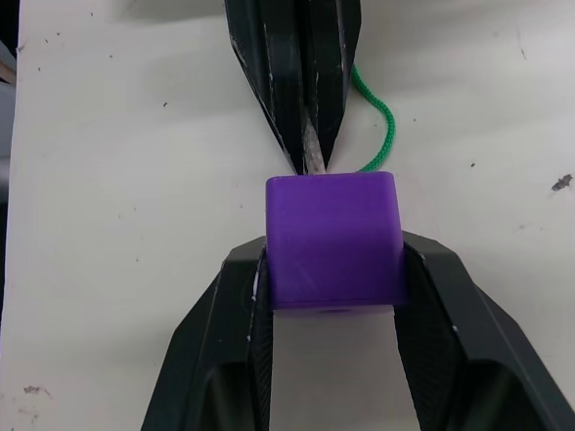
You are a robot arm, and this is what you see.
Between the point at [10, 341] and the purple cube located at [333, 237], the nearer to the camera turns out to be the purple cube located at [333, 237].
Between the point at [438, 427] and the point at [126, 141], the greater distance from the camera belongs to the point at [126, 141].
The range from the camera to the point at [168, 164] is 0.119 meters.
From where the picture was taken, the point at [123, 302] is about 0.107 meters away.
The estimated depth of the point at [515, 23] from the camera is 0.130 meters.
